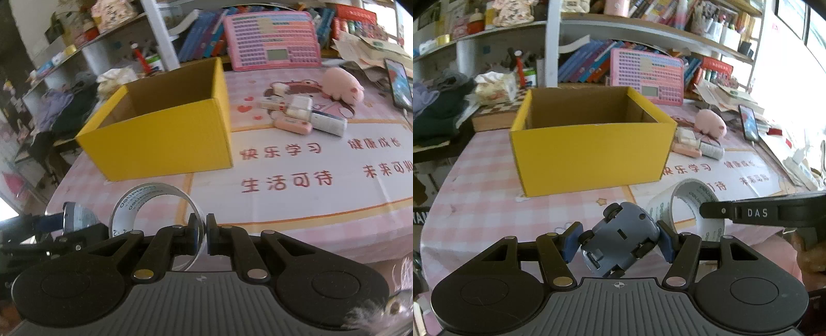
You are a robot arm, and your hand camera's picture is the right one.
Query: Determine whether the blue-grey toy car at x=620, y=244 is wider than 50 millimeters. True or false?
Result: false
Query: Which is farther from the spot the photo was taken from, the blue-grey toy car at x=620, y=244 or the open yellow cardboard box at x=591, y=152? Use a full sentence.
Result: Comparing how far the blue-grey toy car at x=620, y=244 and the open yellow cardboard box at x=591, y=152 are from the camera, the farther is the open yellow cardboard box.
